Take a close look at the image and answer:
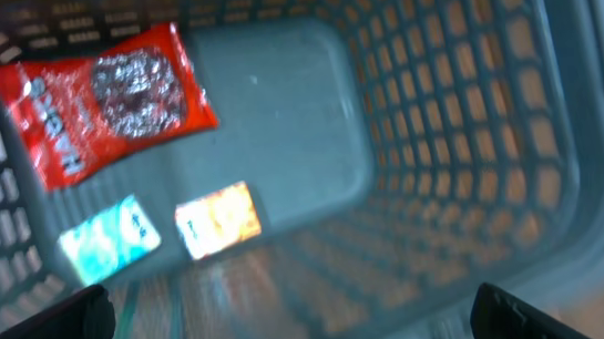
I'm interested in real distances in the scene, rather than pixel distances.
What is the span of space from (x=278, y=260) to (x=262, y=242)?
69 mm

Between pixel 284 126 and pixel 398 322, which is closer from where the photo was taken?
pixel 398 322

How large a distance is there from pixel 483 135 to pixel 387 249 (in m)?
0.122

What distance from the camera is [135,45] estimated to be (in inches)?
13.52

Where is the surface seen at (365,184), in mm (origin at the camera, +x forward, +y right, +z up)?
(428, 74, -18)

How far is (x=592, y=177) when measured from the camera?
0.745 ft

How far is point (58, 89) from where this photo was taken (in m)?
0.318

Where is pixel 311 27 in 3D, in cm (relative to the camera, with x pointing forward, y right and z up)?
(42.3, 1.1, 16.6)

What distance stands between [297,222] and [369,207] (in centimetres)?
8.1

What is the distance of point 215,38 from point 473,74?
25.7cm

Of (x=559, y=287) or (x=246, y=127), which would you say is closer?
(x=559, y=287)

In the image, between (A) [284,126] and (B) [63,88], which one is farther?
(A) [284,126]

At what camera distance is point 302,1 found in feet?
1.272

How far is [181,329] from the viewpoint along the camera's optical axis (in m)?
0.221

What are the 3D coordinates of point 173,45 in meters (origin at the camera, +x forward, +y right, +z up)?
(0.356, -0.128, 0.123)

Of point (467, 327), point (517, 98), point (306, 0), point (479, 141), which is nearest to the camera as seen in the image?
point (467, 327)

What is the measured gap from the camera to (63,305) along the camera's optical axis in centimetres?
7.8

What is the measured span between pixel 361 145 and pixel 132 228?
0.265 metres

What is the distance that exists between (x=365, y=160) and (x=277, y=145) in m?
0.108

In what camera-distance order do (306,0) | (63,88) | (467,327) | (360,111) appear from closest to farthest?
(467,327)
(63,88)
(306,0)
(360,111)

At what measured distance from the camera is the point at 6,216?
0.280 m

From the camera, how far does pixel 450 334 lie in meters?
0.170

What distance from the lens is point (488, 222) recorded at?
272mm
